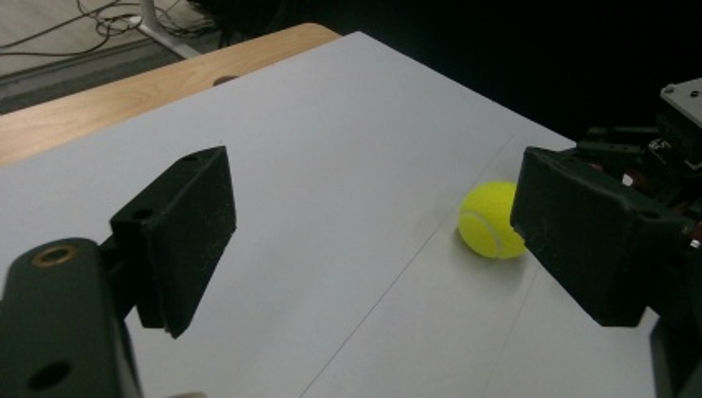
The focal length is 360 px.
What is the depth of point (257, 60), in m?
0.52
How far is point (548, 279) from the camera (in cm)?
31.6
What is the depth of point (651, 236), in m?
0.07
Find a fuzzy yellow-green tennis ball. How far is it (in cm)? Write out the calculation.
Pixel: (489, 234)
Opposite edges: (483, 182), (495, 257)
Span in pixels = sqrt((495 - 483)**2 + (257 - 182)**2) = 76 px
Physical span ~ 6.3 cm
Distance = focal length * physical span / span in pixels = 360 * 6.3 / 76 = 29.8 cm
